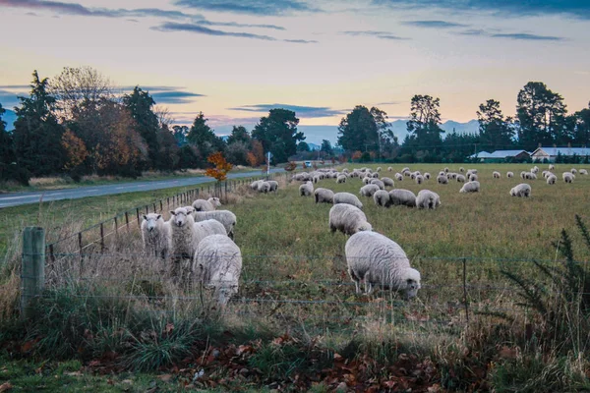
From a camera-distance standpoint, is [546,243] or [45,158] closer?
[546,243]

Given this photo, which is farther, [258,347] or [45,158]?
[45,158]

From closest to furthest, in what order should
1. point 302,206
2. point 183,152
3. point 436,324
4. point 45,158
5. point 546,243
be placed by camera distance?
point 436,324
point 546,243
point 302,206
point 45,158
point 183,152

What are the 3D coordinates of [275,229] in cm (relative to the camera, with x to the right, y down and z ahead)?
(-68, 117, 1873)

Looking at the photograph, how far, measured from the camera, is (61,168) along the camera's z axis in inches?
1880

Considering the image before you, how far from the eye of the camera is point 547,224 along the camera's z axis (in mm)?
19281

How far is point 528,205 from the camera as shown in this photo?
26.9m

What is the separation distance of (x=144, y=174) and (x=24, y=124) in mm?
18496

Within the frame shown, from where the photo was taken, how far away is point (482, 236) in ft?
54.9

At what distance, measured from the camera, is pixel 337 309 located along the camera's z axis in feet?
30.0

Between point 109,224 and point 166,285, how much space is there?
28.9 ft

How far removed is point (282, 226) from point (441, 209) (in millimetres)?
10122

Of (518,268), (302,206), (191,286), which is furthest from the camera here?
(302,206)

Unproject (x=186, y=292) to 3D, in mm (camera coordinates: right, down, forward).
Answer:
(-1679, 1481, 8156)

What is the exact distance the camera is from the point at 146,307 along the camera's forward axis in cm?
707

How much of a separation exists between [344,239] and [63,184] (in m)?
33.9

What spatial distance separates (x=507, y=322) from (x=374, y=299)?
3.45 metres

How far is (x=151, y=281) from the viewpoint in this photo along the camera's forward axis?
889cm

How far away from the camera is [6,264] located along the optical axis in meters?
8.62

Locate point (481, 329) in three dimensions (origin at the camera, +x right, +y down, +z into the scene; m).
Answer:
(2.16, 1.54, 6.11)

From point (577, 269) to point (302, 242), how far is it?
1000 cm

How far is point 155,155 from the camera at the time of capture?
68.7 metres

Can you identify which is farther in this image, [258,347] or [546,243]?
[546,243]
